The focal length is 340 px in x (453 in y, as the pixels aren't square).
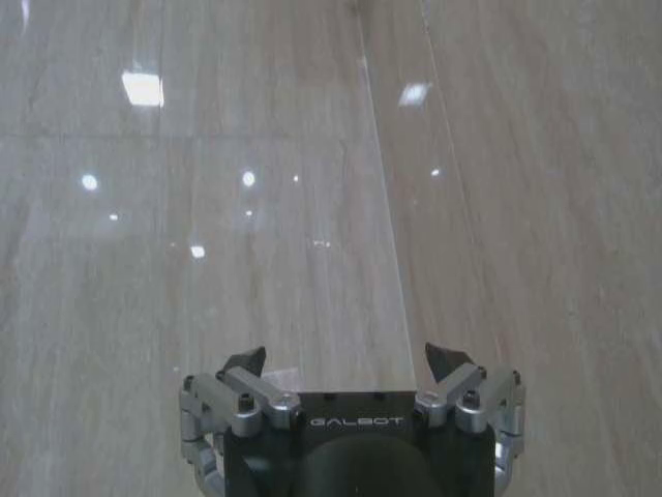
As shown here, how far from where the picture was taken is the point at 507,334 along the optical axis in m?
0.367

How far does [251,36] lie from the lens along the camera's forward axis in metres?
0.779

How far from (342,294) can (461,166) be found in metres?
0.265

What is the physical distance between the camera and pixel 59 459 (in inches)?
17.81

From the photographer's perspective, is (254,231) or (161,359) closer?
(161,359)

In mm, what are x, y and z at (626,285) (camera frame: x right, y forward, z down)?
(220, 244, 16)

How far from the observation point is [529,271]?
333mm

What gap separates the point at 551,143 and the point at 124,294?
24.17 inches

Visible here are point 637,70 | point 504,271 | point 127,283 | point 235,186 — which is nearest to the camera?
point 637,70

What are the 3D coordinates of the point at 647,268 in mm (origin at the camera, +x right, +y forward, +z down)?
(222, 230, 6)

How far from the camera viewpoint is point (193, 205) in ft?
2.047

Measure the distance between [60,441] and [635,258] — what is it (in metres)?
0.671

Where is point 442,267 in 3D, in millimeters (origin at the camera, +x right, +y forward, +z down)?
(162, 491, 12)

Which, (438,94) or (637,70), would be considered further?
(438,94)

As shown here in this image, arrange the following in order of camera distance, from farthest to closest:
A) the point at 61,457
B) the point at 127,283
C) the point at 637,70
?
the point at 127,283, the point at 61,457, the point at 637,70

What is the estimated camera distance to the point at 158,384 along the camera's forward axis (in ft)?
1.668

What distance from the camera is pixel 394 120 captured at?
634 mm

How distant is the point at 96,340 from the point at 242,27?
1.948 ft

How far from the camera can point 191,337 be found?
540mm

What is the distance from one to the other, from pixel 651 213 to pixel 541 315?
11.5 cm

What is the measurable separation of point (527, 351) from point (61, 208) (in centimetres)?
73.2

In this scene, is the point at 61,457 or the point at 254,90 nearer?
the point at 61,457

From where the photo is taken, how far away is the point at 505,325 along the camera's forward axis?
1.208 ft
